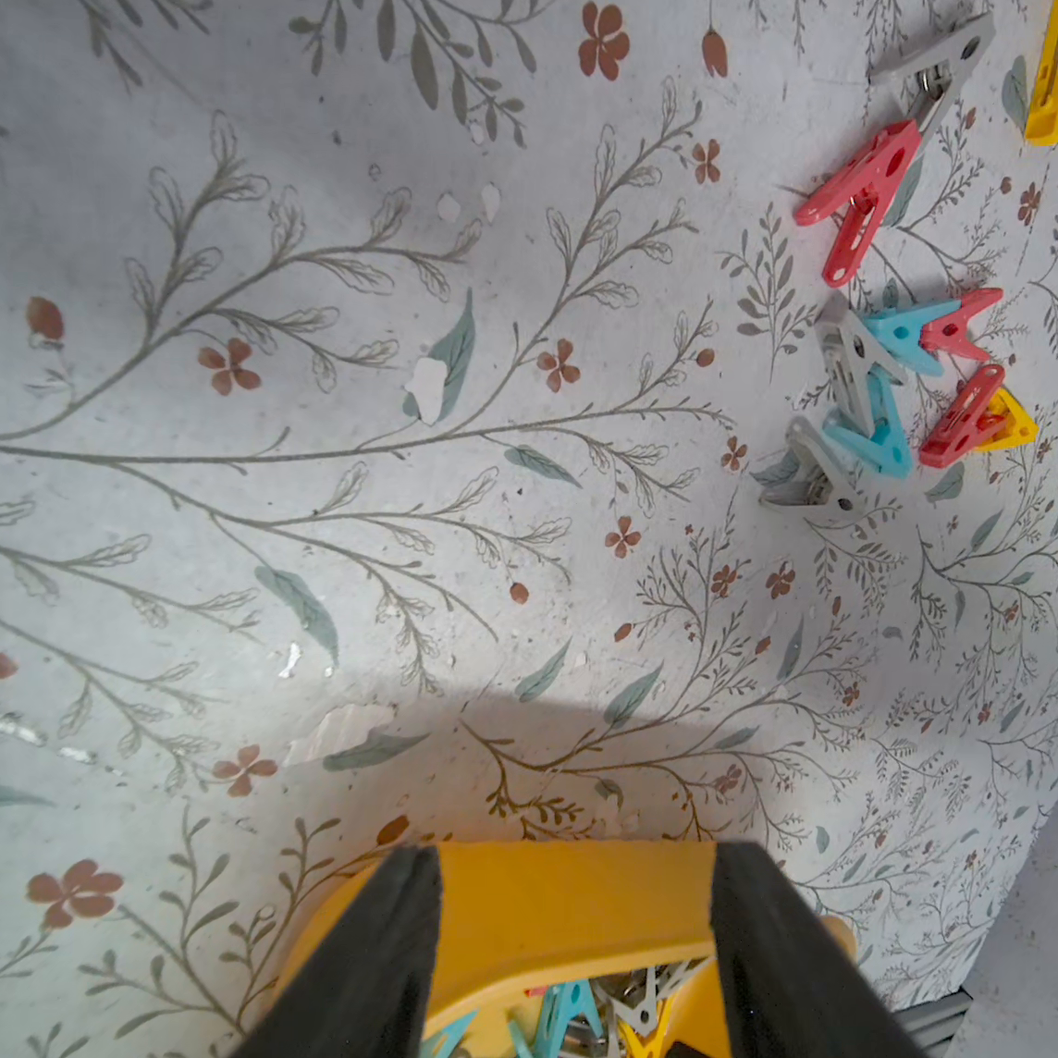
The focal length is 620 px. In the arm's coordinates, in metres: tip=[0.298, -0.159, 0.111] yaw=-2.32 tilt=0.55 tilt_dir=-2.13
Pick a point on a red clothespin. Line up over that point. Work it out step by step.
Red clothespin: at (964, 428)
Spot straight below the gripper: (401, 592)
Gap right in the picture ≈ 0.264 m
Gap up in the picture ≈ 0.015 m
Picture right, in the arm's axes = (cos(yaw), sin(yaw)) = (cos(-2.32), sin(-2.32)) = (-0.681, -0.732)
Picture up, in the arm's axes = (-sin(yaw), cos(yaw)) = (0.732, -0.681)
Move = gap right * picture right + gap up * picture up = 0.264 * (-0.681, -0.732) + 0.015 * (0.732, -0.681) = (-0.169, -0.203) m
New position = tip + move = (0.298, -0.159) + (-0.169, -0.203) = (0.129, -0.362) m
Length of the move = sqrt((-0.169)^2 + (-0.203)^2) = 0.264 m
Lined up already (within 0.02 m)? 0.264 >= 0.02, so no
